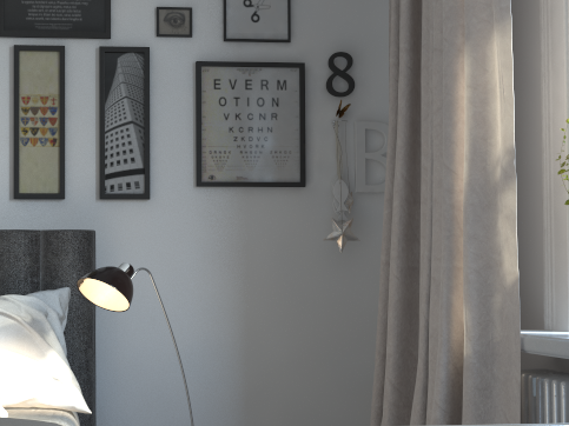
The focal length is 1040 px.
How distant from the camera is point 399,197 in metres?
3.06

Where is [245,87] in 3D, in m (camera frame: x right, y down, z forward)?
(-0.13, -0.42, 3.49)

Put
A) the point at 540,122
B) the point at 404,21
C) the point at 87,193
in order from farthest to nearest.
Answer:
1. the point at 87,193
2. the point at 404,21
3. the point at 540,122

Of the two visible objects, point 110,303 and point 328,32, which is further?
point 328,32

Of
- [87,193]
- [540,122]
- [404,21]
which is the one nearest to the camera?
[540,122]

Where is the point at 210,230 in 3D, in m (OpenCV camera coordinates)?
(-0.25, 0.06, 3.45)

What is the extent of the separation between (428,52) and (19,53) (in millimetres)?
1318

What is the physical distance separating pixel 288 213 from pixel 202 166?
1.07 ft

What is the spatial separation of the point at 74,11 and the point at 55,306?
996 mm

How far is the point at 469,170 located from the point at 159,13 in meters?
1.33

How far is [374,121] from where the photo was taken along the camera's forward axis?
11.6 ft

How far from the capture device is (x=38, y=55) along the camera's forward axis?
133 inches

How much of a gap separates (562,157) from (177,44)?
1.38 m

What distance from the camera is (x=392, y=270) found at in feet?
9.98

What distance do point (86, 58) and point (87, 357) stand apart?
98cm

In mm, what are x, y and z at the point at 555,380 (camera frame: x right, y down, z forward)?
(608, 379, 2403)

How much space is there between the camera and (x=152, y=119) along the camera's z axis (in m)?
3.44

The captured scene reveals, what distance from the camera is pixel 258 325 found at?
3452 millimetres

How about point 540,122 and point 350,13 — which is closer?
point 540,122

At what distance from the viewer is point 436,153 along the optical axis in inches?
112

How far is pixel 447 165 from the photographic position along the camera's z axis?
8.81 feet

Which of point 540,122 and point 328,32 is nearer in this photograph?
point 540,122

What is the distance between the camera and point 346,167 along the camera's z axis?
3544 mm
